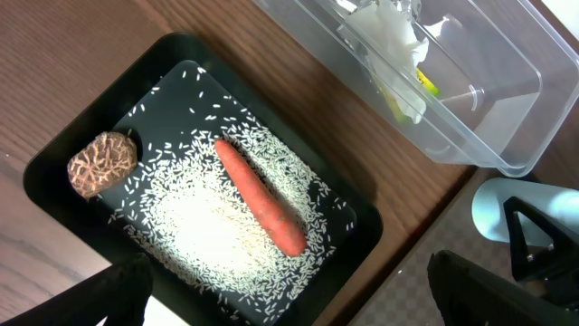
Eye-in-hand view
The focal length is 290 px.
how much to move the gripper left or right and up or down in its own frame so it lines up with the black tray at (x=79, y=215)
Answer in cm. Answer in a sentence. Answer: It's 19.1 cm to the left and 8.6 cm down in the gripper's frame.
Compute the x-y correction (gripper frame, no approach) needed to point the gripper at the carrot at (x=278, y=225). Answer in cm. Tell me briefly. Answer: It's 1.1 cm to the left and 10.1 cm down.
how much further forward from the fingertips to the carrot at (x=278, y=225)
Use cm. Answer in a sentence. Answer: The carrot at (x=278, y=225) lies ahead of the gripper tips, along the gripper axis, by 15.3 cm.
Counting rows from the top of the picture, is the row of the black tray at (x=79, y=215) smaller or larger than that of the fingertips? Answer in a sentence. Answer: The row number is smaller for the black tray at (x=79, y=215).
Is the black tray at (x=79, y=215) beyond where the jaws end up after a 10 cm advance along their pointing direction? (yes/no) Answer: Yes.
